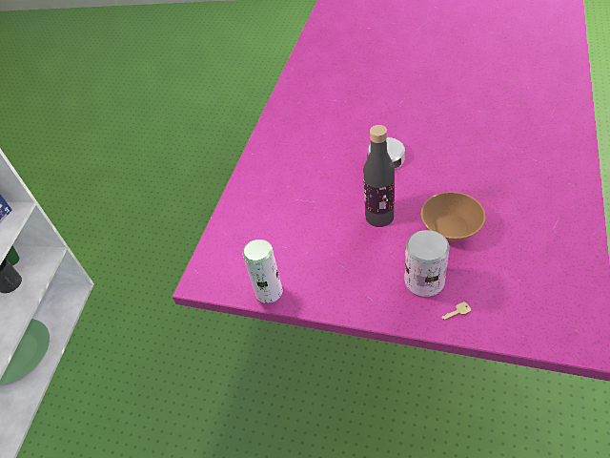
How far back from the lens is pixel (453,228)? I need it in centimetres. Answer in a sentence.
The camera's distance to pixel (453,228) comes out to 111.5cm.
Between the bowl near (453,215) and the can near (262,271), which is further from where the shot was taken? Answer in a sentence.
For the can near (262,271) versus the bowl near (453,215), the deeper object is the bowl.
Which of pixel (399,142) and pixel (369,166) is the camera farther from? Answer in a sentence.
When pixel (399,142) and pixel (369,166) are compared by camera distance, the farther is pixel (399,142).
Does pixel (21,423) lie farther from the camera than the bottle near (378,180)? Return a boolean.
True
